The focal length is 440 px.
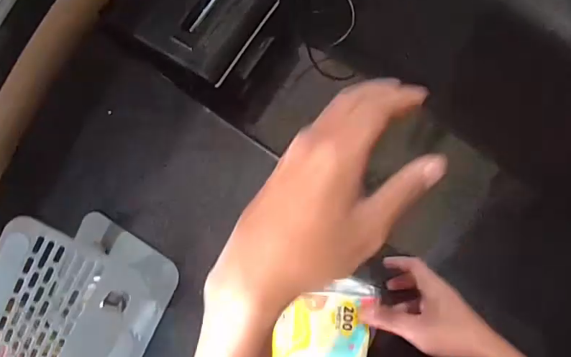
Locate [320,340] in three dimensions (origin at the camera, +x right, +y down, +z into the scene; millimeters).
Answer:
(33, 156, 406)

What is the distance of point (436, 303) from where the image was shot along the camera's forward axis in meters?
0.38

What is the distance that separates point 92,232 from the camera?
1.460ft

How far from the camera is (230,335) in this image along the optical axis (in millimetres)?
226

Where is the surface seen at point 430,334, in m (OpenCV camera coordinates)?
(0.131, 0.140, 0.367)

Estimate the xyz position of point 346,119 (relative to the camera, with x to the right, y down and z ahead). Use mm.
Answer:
(32, -31, 231)

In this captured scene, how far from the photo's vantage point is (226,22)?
444 millimetres

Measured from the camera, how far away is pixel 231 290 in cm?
22.4

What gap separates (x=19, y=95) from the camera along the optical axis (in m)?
0.50

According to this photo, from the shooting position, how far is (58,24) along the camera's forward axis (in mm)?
500

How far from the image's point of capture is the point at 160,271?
416mm

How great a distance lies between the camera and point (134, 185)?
1.482ft
